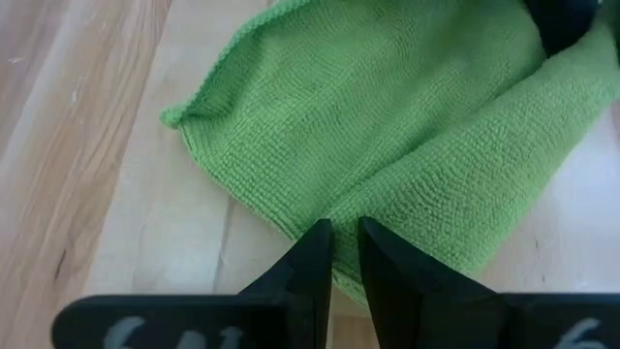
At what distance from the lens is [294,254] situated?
0.250 ft

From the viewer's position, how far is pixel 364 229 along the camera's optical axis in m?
0.094

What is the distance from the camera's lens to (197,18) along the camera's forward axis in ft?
0.447

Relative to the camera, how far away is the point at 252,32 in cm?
12.5

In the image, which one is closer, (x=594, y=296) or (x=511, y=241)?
(x=594, y=296)

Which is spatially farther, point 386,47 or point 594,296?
point 386,47

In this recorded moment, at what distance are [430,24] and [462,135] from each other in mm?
58

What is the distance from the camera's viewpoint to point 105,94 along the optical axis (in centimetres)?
12.3

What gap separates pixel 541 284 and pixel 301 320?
122 mm

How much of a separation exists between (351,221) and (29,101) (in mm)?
131

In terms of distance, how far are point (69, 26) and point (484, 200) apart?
180 millimetres

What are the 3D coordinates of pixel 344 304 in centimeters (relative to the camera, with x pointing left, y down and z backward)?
(-1.1, 4.5, -11.0)

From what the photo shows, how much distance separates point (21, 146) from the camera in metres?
0.115

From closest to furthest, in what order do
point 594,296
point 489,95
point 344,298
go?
point 594,296 → point 344,298 → point 489,95

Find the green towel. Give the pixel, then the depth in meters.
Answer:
(345, 227), 0.108 meters

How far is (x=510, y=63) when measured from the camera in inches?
5.50

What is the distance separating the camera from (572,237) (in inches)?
4.95

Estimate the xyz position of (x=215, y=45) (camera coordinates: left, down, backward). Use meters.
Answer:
(0.042, -0.057, -0.134)
